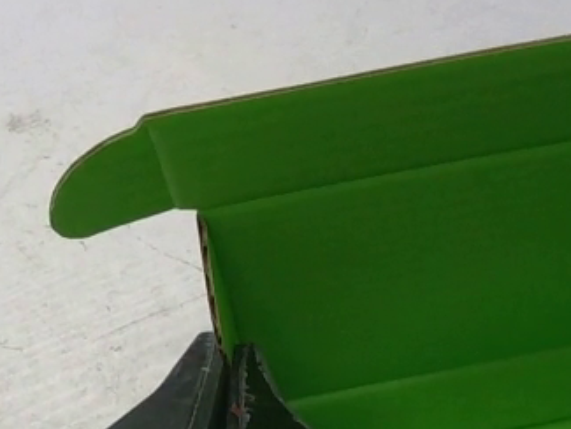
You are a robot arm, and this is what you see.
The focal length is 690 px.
The lid panel @ (485, 109) has a depth from the camera of 0.126m.
As far as I can tell, the spot at (220, 185) is 0.123m from the camera.
The spot at (194, 14) sits 0.346m from the camera.
The distance separating the spot at (227, 417) and the lid panel @ (485, 109) is roughly 0.070m.
The depth at the spot at (227, 417) is 0.101m.
The distance of the spot at (194, 380) from the spot at (21, 296) is about 0.151m.
The distance between the lens and the spot at (194, 380) is 0.111m.
